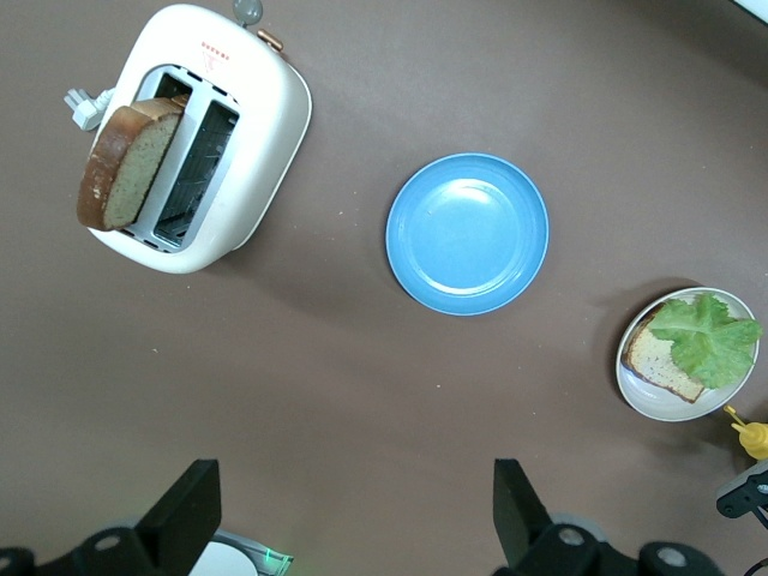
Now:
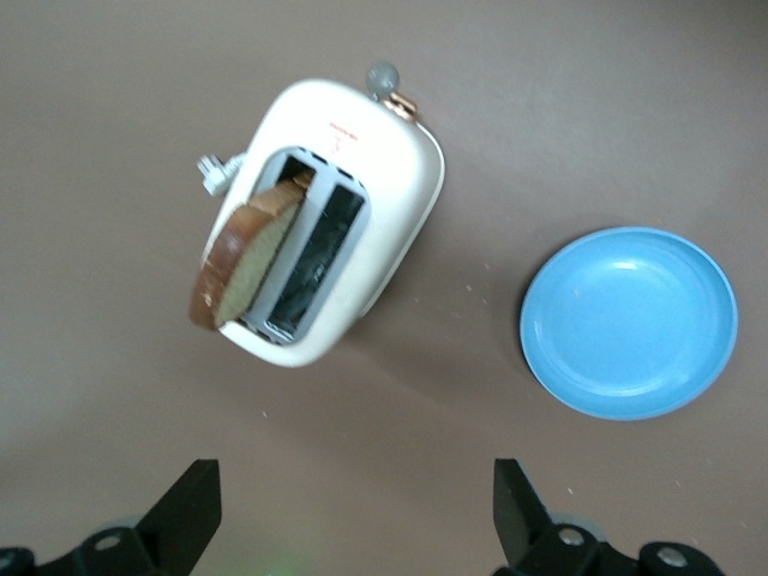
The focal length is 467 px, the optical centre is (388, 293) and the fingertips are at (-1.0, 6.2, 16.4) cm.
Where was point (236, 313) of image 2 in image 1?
[122, 221]
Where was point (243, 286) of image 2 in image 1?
[129, 191]
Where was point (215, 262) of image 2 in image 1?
[102, 155]
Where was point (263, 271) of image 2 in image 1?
[147, 183]
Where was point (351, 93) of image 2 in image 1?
[219, 18]
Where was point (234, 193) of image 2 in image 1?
[112, 107]
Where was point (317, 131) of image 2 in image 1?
[190, 50]
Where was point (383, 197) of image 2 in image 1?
[256, 113]
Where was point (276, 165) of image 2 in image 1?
[153, 80]
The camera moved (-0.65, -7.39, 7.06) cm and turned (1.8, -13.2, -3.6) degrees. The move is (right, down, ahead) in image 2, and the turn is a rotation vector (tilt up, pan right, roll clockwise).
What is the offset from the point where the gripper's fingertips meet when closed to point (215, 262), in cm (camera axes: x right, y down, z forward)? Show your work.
Match in image 1: (102, 155)
Lens distortion: small
With the camera's turn undone = (102, 155) rotated by (-1.8, 13.2, 3.6) degrees = (243, 171)
Shift in y = 171 − 262 = -91 px
Pixels from centre = 171 − 293 = -122 px
Depth = (focal length × move down − pixels from centre × move ahead) / shift = (467 × (-7.39) − (-122) × 7.06) / (-91) = (-3451.13 − (-861.32)) / (-91) = -2589.81 / (-91) = 28.5 cm
Right of the camera = (x − centre x) × depth / focal length = (215 − 388) × 28.5 / 467 = -10.6 cm
Down from the camera = (y − centre y) × depth / focal length = (262 − 293) × 28.5 / 467 = -1.9 cm
Offset = (right, down, depth) − fingertips = (-10.6, -1.9, 28.5) − (-1.0, 6.2, 16.4) = (-9.6, -8.1, 12.1) cm
Would the fingertips close on that exact spot? no
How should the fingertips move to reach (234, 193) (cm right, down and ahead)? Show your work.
Match in image 1: (112, 107)
Lens distortion: small
With the camera's turn undone = (112, 107) rotated by (-1.8, 13.2, 3.6) degrees = (254, 129)
Shift in y = 129 − 193 = -64 px
Pixels from centre = 129 − 293 = -164 px
Depth = (focal length × move down − pixels from centre × move ahead) / shift = (467 × (-7.39) − (-164) × 7.06) / (-64) = (-3451.13 − (-1157.84)) / (-64) = -2293.29 / (-64) = 35.8 cm
Right of the camera = (x − centre x) × depth / focal length = (234 − 388) × 35.8 / 467 = -11.8 cm
Down from the camera = (y − centre y) × depth / focal length = (193 − 293) × 35.8 / 467 = -7.7 cm
Offset = (right, down, depth) − fingertips = (-11.8, -7.7, 35.8) − (-1.0, 6.2, 16.4) = (-10.8, -13.9, 19.4) cm
Would the fingertips close on that exact spot? no
